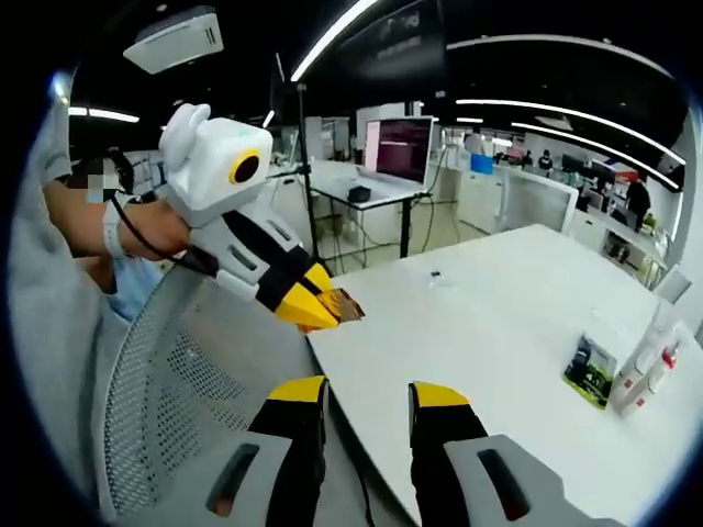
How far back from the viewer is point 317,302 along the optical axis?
6.58 inches

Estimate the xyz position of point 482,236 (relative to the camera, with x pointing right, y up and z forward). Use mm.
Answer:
(1402, 463, 2530)

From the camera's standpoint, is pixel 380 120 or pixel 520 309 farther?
pixel 380 120

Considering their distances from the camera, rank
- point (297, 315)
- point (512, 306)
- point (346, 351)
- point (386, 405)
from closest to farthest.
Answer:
1. point (297, 315)
2. point (386, 405)
3. point (346, 351)
4. point (512, 306)

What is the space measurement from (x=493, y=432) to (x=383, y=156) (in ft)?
2.74

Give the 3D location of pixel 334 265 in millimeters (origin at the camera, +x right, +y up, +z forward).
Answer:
(-269, 84, 1968)

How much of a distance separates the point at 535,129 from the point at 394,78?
6.07 meters

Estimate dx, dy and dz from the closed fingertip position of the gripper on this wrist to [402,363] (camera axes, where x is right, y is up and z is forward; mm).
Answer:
(40, -71, 184)

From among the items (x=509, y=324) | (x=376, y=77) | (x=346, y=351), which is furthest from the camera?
(x=376, y=77)

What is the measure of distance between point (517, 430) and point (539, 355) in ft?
0.50

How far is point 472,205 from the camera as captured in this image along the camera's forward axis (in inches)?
103.57

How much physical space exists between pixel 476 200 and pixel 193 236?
298.2 cm

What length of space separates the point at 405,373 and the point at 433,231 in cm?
257.5

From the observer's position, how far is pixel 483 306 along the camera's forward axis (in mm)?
411

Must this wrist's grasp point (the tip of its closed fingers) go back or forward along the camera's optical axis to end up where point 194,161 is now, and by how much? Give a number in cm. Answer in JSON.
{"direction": "back", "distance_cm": 2.9}

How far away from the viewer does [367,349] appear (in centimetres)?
33.6

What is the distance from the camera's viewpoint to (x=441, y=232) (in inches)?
103.94

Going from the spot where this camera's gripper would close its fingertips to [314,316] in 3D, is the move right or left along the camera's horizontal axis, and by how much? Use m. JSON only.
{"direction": "left", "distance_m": 0.048}

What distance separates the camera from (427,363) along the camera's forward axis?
1.014ft

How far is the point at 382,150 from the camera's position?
2.478 ft

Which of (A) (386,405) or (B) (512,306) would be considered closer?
(A) (386,405)

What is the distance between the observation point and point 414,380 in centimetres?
28.7

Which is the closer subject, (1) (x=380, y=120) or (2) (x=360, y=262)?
(1) (x=380, y=120)

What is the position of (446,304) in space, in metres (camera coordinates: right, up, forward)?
(0.152, -0.056, 0.421)

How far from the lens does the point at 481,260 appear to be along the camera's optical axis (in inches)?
22.34

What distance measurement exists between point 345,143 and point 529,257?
5.15 m

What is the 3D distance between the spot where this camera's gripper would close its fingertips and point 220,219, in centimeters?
15.2
